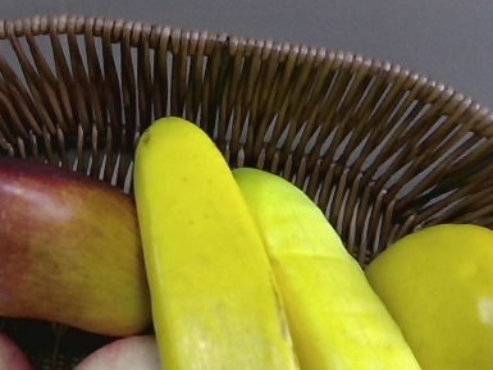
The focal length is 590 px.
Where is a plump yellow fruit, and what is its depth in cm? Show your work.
Location: (224, 345)
Opposite edges: (155, 327), (278, 300)
Apparent span = √((278 − 155)² + (327 − 300)²) = 126 px
Physical span ≈ 3.5 cm
Distance = focal length × physical span ÷ apparent span = 590 × 3.5 ÷ 126 = 16.4 cm
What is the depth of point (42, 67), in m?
0.23
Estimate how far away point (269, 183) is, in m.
0.22
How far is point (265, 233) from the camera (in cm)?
19.6
